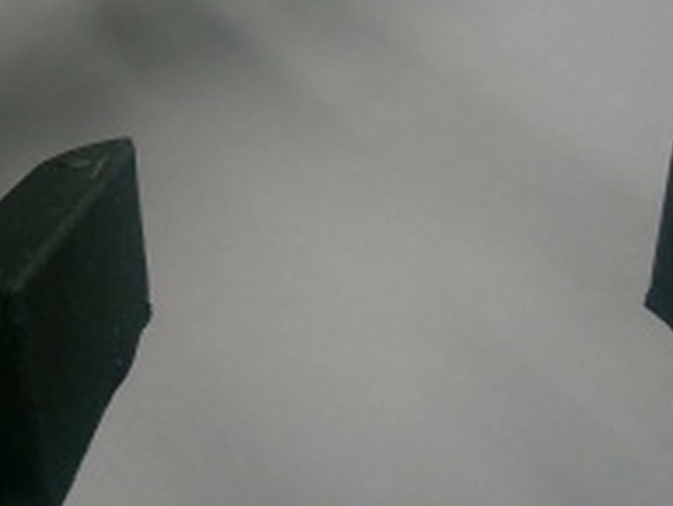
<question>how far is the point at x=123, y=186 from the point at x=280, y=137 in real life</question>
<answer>Approximately 15.9 centimetres.</answer>
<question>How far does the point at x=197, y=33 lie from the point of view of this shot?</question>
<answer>It's roughly 28.6 centimetres from the lens.</answer>
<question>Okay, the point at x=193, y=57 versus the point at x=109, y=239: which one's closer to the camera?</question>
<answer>The point at x=109, y=239, it seems.</answer>
